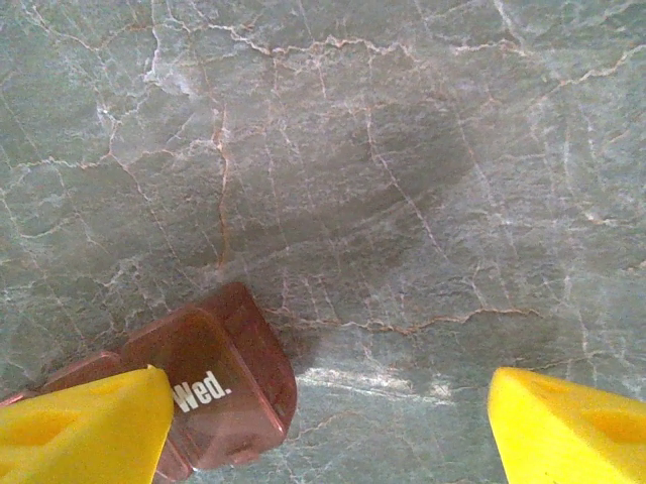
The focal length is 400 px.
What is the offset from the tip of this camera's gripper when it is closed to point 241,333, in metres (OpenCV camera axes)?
(-0.021, -0.013, 0.001)

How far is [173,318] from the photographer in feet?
0.300

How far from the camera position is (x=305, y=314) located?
0.108 m

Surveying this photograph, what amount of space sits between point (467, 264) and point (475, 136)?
1.21 inches

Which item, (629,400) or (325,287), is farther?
(325,287)

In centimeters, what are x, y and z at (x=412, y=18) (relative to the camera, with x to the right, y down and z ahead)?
(1.9, -4.9, 8.8)

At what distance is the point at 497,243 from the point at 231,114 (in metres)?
0.073

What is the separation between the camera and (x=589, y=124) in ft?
0.282

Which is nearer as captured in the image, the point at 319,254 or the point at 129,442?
the point at 129,442

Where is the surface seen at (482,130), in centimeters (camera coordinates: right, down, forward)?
(3.6, -2.5, 9.0)

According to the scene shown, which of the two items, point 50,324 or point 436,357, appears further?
point 50,324

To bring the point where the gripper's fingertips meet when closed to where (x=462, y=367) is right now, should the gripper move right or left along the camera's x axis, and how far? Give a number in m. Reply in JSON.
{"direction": "right", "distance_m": 0.035}

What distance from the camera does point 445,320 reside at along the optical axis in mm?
101

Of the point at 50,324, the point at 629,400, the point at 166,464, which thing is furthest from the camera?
the point at 50,324

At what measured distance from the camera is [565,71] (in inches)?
3.33

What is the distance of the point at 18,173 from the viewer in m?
0.115

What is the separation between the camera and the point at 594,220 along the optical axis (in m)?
0.090

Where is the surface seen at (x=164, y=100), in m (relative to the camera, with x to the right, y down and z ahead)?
(-0.042, -0.036, 0.102)

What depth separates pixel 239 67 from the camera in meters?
0.097

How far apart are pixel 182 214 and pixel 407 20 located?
7.4cm

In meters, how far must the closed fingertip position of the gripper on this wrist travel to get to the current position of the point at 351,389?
0.020

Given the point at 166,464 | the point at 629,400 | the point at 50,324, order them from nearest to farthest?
the point at 629,400 → the point at 166,464 → the point at 50,324

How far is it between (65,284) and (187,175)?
0.055m

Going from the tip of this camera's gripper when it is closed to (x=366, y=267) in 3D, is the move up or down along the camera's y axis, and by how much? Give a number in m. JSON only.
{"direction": "up", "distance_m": 0.028}

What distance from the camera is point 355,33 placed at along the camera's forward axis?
9.1 cm

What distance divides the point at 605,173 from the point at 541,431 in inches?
2.25
